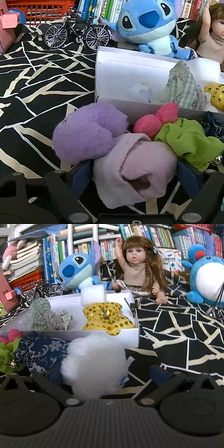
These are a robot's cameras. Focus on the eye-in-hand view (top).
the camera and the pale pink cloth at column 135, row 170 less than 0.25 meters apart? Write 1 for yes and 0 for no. 1
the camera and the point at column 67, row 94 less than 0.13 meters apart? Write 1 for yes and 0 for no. 0
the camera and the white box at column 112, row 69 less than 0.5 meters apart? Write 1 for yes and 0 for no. 1
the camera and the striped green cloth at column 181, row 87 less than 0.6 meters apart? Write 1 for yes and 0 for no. 1
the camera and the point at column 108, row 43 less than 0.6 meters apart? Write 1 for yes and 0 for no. 1
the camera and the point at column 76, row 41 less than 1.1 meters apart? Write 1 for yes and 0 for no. 1
